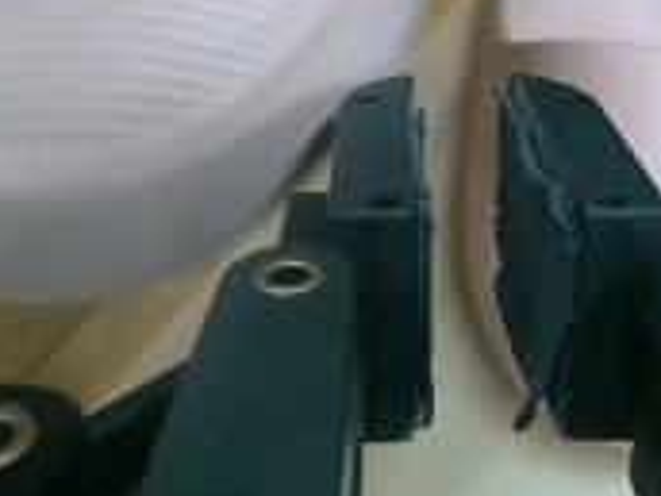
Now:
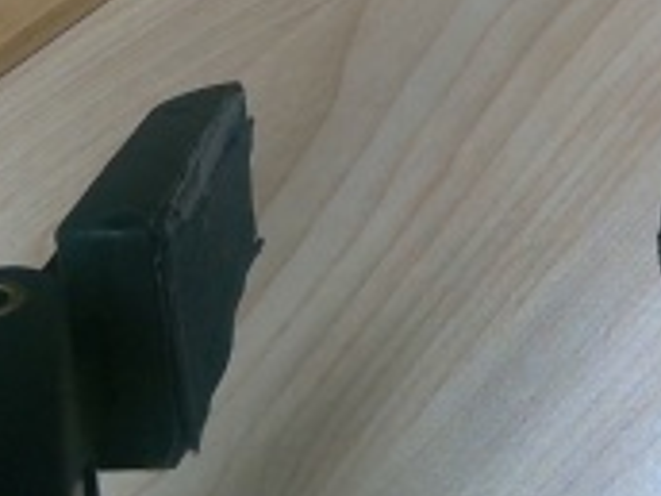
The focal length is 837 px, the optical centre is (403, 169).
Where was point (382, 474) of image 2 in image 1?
out of view
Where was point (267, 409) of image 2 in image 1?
out of view
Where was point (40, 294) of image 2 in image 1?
on the gripper
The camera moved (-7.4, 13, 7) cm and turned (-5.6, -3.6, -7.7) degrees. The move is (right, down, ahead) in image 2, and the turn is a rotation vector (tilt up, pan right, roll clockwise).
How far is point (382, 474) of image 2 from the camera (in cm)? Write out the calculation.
Same point in image 1: out of view, so can't triangulate
Depth ~ 16.8 cm
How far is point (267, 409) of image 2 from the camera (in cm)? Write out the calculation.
Same point in image 1: out of view, so can't triangulate
Depth ~ 17.2 cm
